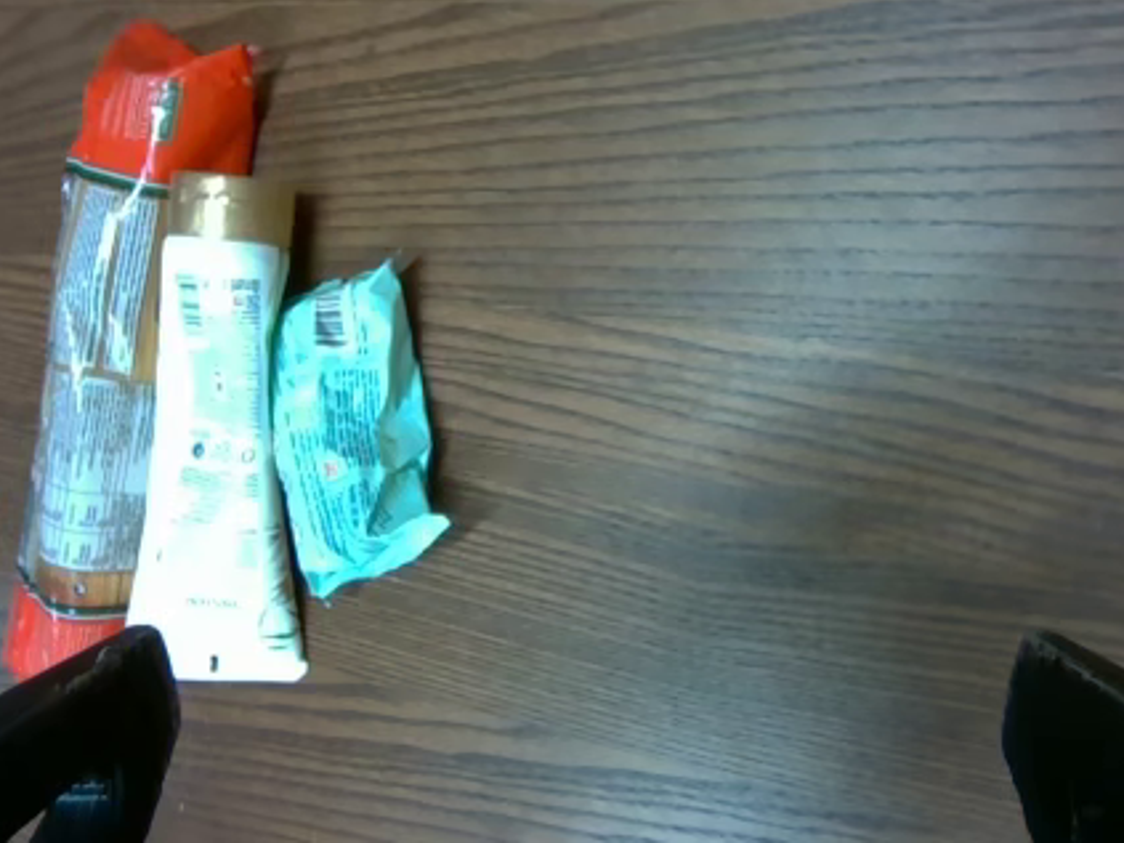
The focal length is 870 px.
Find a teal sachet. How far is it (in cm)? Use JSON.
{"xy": [354, 418], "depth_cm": 33.4}
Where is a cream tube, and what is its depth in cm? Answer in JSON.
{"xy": [221, 429], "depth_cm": 34.0}
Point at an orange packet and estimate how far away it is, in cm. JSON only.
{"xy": [102, 341], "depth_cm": 35.5}
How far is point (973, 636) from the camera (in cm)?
29.3
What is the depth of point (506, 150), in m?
0.343
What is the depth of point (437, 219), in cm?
35.3
